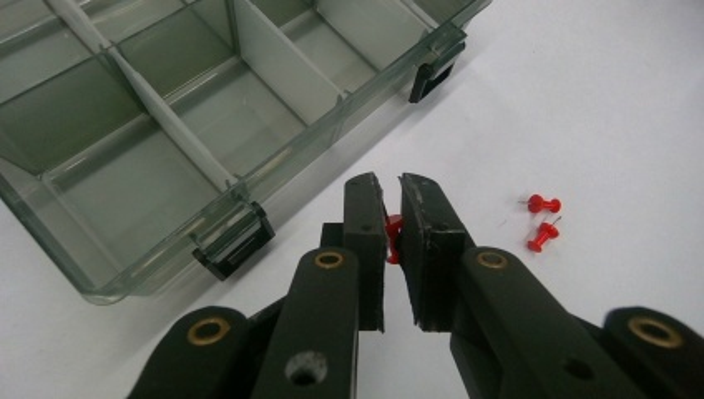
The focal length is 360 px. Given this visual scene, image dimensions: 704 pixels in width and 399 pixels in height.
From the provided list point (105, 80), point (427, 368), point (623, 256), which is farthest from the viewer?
point (623, 256)

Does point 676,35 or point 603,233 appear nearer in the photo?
point 603,233

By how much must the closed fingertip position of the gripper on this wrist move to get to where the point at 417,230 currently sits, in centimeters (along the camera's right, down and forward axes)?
(0.4, 0.0, -3.3)

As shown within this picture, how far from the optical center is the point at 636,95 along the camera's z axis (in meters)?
0.212

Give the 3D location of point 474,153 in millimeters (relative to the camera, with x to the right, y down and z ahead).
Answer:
(62, -22, 179)

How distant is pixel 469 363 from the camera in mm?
72

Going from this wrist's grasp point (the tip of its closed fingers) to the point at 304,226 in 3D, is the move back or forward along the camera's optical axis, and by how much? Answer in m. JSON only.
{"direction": "forward", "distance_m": 0.041}

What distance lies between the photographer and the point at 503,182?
177mm

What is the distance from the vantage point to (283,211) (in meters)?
0.153

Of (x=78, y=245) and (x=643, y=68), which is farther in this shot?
(x=643, y=68)

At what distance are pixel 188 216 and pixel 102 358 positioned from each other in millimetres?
57

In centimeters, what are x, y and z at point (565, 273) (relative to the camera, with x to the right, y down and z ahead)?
(10.2, 3.5, 16.9)

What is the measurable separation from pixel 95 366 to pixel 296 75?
0.128 m

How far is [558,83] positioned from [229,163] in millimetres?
184

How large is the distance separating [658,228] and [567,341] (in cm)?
18.8

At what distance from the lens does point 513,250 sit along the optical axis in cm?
16.8

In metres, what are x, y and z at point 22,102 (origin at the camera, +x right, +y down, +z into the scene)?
(-0.099, -0.029, 0.107)

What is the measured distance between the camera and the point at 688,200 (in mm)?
196

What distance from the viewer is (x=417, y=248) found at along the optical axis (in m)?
0.080

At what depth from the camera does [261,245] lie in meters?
0.137

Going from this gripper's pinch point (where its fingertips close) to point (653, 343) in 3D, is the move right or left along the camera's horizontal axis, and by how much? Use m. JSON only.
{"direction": "right", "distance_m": 0.035}

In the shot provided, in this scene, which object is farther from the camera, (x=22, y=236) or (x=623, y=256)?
(x=623, y=256)

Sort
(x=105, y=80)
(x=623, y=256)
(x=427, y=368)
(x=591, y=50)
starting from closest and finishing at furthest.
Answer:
(x=105, y=80) < (x=427, y=368) < (x=623, y=256) < (x=591, y=50)

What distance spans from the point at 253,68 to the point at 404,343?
0.453 feet

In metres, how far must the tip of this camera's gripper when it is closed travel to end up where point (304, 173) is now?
0.059

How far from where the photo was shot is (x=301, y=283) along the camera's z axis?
65 millimetres

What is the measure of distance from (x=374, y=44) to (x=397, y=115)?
3.5 centimetres
